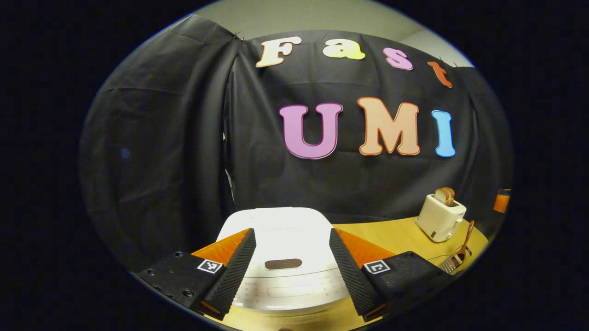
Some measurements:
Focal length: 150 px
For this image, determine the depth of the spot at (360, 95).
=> 529 mm
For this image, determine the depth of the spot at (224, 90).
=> 612 mm
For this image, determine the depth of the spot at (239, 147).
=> 688 mm
